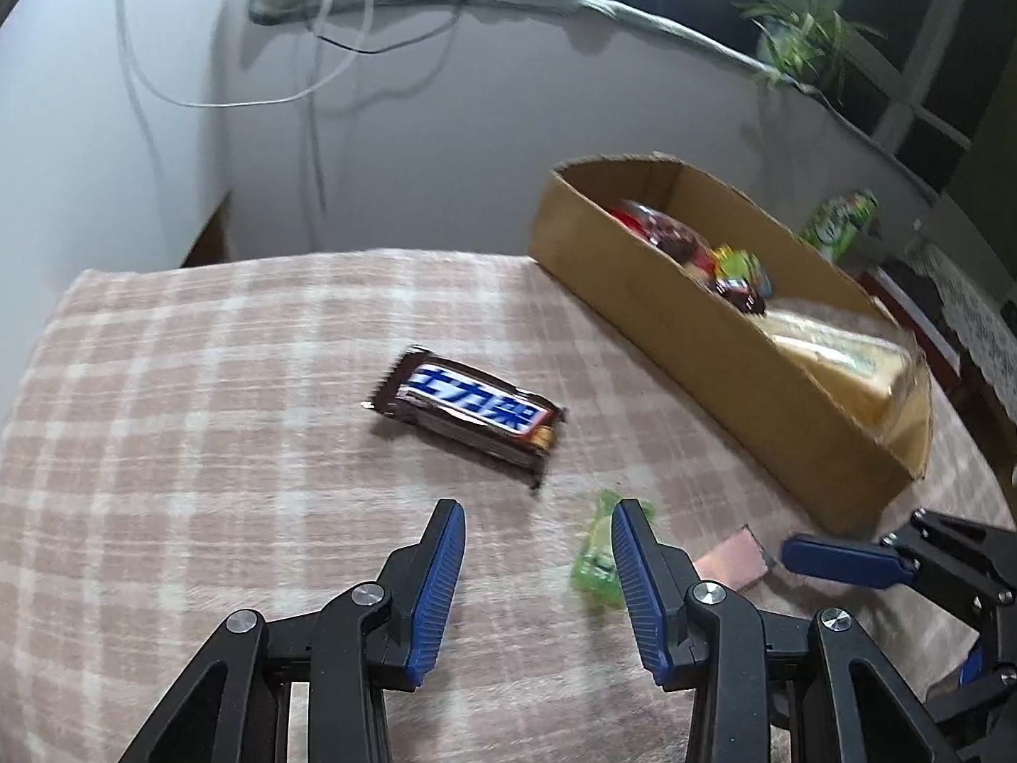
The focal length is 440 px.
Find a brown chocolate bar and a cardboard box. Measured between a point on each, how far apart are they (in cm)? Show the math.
Brown chocolate bar: pixel (449, 398), depth: about 16.2 cm
Cardboard box: pixel (778, 411), depth: about 18.0 cm
Difference across the image: about 14.4 cm
Depth difference = 18.0 - 16.2 = 1.8 cm
Total distance = sqrt(difference across the image^2 + depth difference^2) = sqrt(14.4^2 + 1.8^2) = 14.5 cm
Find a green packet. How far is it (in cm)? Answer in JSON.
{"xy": [591, 575], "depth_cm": 15.0}
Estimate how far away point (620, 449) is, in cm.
19.2
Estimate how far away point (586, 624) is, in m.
0.140
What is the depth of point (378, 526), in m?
0.145
